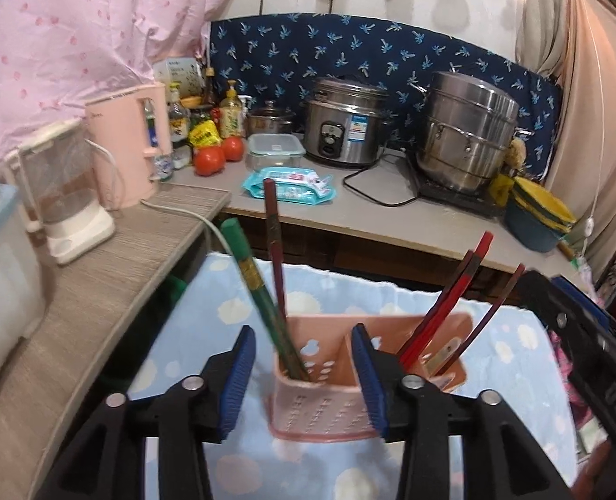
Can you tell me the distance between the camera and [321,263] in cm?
74.1

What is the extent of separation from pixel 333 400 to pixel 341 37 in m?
1.048

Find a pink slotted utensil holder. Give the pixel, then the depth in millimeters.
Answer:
(337, 409), 184 millimeters

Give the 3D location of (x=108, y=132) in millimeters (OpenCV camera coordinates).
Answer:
(-371, -226, 373)

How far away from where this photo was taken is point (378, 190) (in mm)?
703

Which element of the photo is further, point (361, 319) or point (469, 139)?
point (469, 139)

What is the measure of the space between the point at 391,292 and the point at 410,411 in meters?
0.388

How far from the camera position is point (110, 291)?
30.9cm

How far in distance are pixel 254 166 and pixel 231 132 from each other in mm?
268

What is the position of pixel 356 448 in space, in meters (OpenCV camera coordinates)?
(0.055, 0.217, 0.237)

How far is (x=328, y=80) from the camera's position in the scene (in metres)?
0.661

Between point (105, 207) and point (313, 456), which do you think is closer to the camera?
point (313, 456)

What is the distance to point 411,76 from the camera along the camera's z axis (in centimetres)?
78.7

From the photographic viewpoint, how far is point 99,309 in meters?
0.282

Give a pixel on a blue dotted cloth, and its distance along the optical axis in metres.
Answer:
(301,490), 0.194 metres

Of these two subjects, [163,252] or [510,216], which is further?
[510,216]

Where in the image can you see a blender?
(67, 193)

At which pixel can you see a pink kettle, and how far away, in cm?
[124, 146], 41.0 cm

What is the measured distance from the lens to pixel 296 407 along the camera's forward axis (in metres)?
0.183

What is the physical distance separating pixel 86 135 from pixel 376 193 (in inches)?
27.03

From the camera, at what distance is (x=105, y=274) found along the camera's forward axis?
0.331 meters
